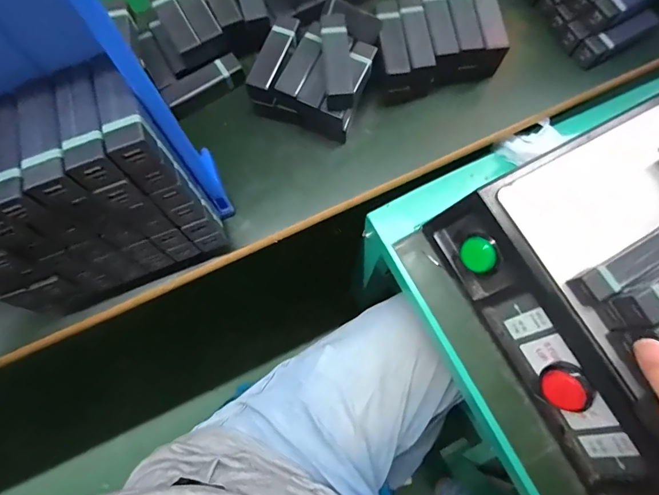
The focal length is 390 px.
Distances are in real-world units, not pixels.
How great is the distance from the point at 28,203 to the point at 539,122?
0.479 meters

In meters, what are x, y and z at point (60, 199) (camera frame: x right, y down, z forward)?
(-0.176, -0.032, 0.255)

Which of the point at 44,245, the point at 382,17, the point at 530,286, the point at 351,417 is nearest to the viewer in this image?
the point at 44,245

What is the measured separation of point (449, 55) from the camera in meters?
0.388

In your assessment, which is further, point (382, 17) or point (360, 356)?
point (360, 356)

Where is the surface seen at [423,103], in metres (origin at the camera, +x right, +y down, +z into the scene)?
(0.109, -0.167, 0.444)

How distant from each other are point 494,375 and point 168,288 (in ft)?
1.143

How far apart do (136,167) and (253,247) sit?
16.2cm

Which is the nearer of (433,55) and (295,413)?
(433,55)

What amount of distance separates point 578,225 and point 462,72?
8.14 inches

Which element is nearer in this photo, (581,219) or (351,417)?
(581,219)

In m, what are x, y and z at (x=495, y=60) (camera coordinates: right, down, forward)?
(0.182, -0.205, 0.416)

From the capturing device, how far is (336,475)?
452 millimetres

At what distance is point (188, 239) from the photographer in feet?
1.158

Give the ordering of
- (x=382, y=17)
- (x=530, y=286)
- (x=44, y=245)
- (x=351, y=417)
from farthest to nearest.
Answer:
(x=351, y=417) → (x=382, y=17) → (x=530, y=286) → (x=44, y=245)

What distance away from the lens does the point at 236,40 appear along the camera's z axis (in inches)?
16.42

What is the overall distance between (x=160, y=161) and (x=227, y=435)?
360mm

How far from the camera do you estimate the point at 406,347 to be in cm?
47.9

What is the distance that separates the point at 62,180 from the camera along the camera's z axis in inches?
9.43

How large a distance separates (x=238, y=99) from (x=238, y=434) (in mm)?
395

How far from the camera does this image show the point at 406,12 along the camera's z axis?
15.78 inches

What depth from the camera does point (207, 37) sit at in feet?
1.312

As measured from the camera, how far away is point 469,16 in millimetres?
391
